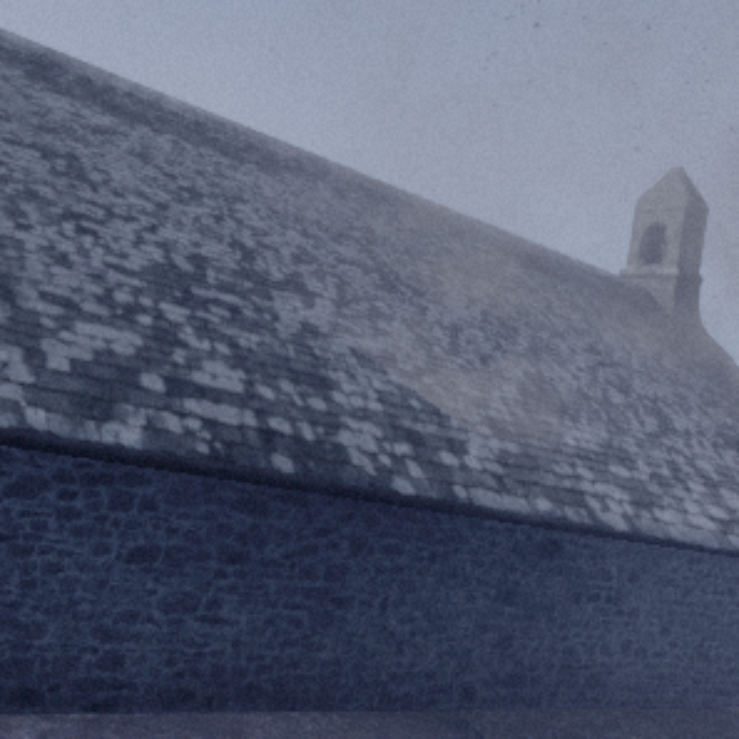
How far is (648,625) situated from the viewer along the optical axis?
15.7m

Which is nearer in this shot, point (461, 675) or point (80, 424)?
point (80, 424)

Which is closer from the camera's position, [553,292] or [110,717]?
[110,717]

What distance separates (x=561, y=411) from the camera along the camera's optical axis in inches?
644

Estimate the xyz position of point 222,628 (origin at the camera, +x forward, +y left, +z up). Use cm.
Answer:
(1018, 186, -307)

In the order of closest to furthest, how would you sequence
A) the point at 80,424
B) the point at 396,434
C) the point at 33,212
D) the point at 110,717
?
the point at 80,424
the point at 110,717
the point at 33,212
the point at 396,434

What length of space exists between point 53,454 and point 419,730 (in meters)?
6.28

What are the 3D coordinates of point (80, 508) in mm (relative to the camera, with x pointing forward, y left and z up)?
(8809, 3230, -1518)

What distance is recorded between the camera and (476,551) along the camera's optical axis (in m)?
12.8

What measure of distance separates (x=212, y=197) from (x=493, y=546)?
24.3ft

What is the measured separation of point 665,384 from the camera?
20.9 m

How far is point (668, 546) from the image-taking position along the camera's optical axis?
15.6 m

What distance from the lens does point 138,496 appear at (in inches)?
363

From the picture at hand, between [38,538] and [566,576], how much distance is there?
876 centimetres

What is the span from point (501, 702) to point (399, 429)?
173 inches

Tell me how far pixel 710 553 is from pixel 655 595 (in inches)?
59.1

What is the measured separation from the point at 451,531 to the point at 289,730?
11.7 feet

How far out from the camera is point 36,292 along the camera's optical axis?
9571 mm

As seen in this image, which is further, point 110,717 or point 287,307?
point 287,307

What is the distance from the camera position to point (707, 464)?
19002 millimetres

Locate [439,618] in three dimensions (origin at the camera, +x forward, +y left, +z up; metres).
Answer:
(12.47, -0.87, -3.44)

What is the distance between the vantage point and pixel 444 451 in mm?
12915

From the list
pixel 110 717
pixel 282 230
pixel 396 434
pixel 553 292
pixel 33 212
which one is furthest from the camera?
pixel 553 292
